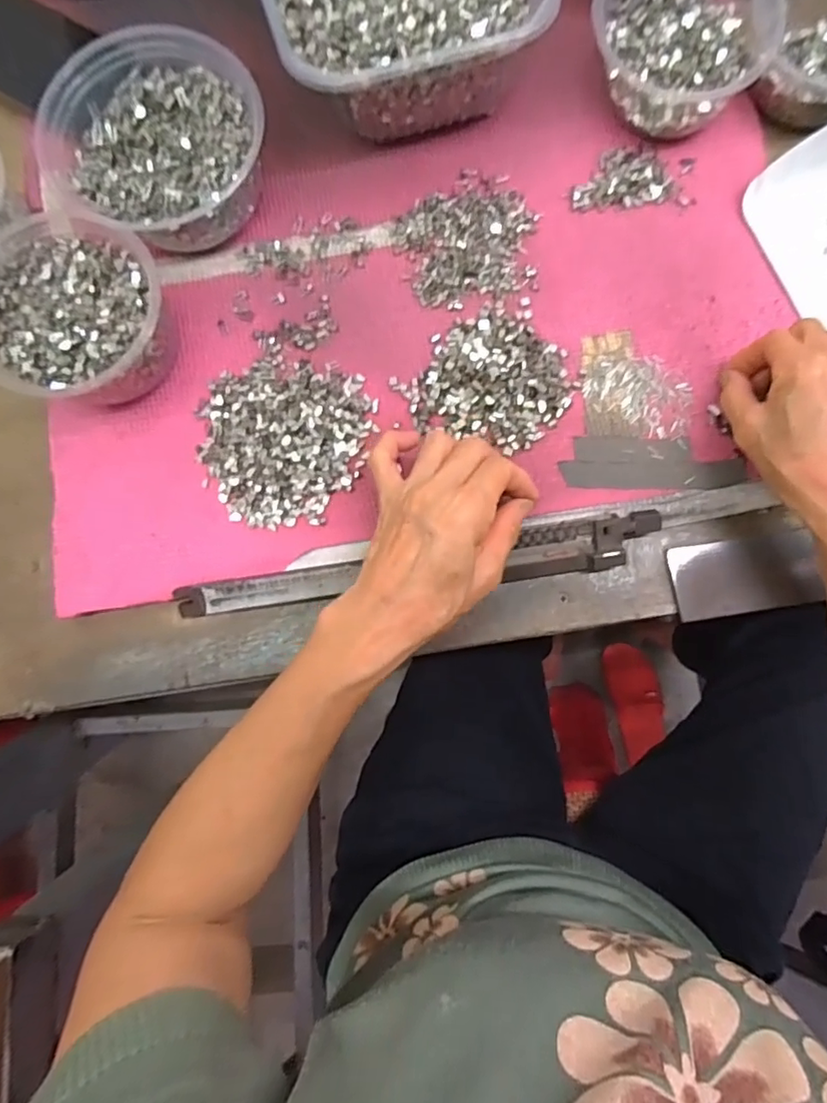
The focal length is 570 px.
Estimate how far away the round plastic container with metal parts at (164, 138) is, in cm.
38.1
